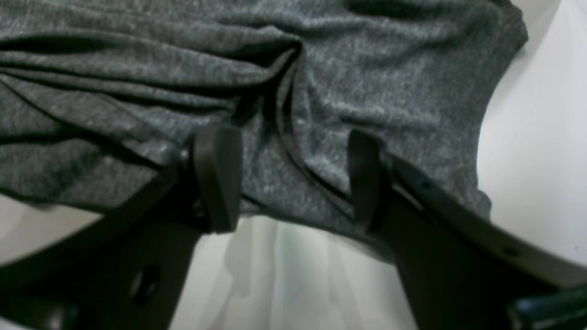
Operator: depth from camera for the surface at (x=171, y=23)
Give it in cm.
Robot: about 13.3 cm
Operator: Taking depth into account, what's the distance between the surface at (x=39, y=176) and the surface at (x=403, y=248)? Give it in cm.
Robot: about 17.2 cm
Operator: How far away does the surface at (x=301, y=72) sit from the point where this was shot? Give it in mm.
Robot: about 139 mm
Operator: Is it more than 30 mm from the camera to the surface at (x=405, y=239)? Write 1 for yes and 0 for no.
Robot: 1
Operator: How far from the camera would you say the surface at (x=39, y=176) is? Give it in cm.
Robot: about 12.6 cm
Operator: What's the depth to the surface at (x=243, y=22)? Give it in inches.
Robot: about 6.1 in
